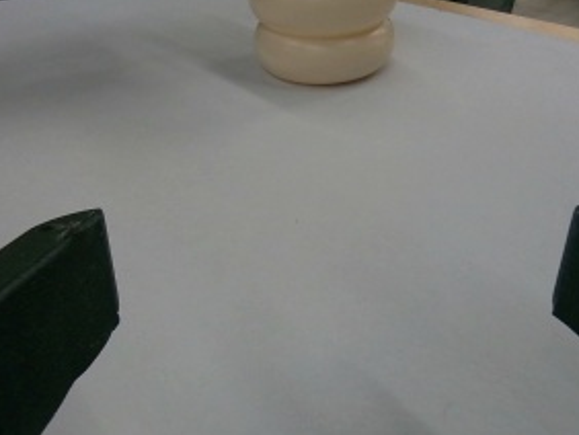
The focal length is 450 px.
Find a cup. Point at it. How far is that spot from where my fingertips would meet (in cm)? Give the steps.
Where the fingertips would meet: at (338, 257), depth ≈ 11.2 cm
Cup: at (323, 31), depth ≈ 28.4 cm
Ahead = object depth - fingertip depth = 28.4 - 11.2 = 17.2 cm
Right of the fingertips ≈ 0.4 cm
Down from the fingertips ≈ -13.4 cm
Total distance = √(ahead² + right² + down²) = √(17.2² + 0.4² + (-13.4)²) = 21.8 cm
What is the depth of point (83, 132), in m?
0.276
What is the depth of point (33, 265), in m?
0.067
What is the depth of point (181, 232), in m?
0.203
